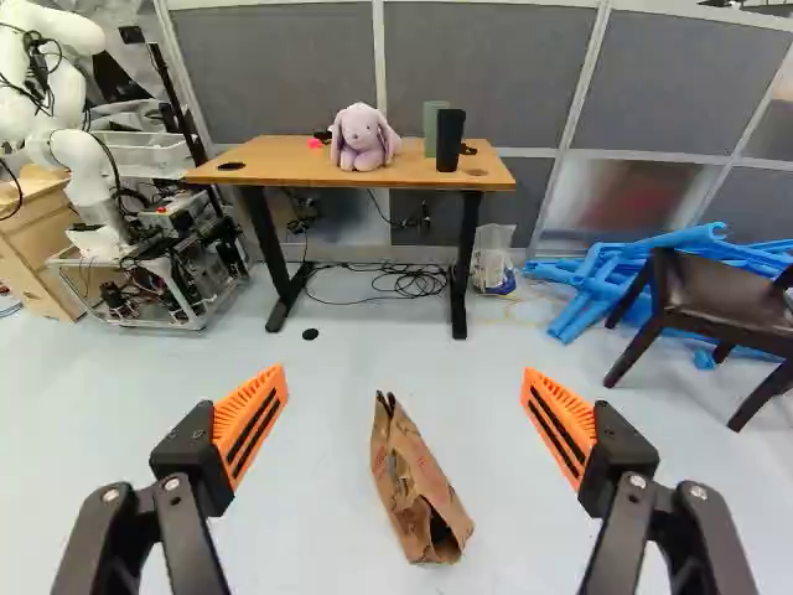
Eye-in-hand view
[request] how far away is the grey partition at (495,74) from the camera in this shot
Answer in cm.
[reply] 121 centimetres
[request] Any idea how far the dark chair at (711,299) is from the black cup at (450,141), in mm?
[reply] 954 millimetres
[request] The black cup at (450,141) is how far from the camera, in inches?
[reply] 37 inches
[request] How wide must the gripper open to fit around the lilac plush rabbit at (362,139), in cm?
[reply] 21 centimetres
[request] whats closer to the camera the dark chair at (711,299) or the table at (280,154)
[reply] the dark chair
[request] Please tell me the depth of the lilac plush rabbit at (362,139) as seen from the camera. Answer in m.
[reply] 0.89 metres
